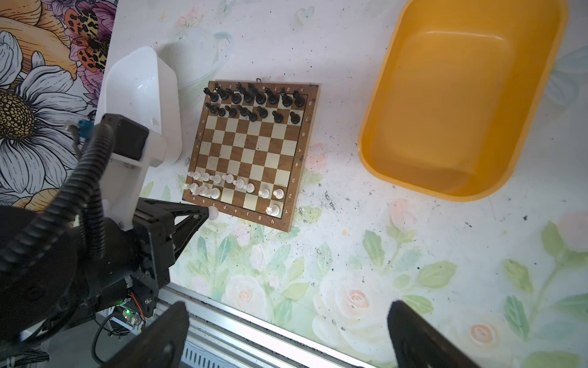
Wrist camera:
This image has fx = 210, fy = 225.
Query: From the camera, how far is the black men at pixel (261, 98)? Measure in millimetres.
Result: 375mm
Query: From the camera, how far is the yellow tray at pixel (445, 95)? Measure in millimetres.
Result: 297mm
Query: From the camera, how far is pixel (284, 273)? Measure in millimetres.
Result: 357mm
Query: From the camera, how far is pixel (495, 293)? Measure in millimetres.
Result: 262mm
Query: From the camera, how far is pixel (514, 354)? Measure in millimetres.
Result: 251mm
